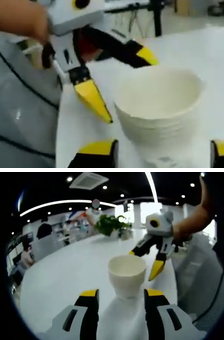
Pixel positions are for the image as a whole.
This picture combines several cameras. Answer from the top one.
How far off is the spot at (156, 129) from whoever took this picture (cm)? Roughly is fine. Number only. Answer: 10
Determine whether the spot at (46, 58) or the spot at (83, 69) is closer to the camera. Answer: spot at (83, 69)
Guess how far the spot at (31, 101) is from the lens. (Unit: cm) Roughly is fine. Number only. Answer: 29
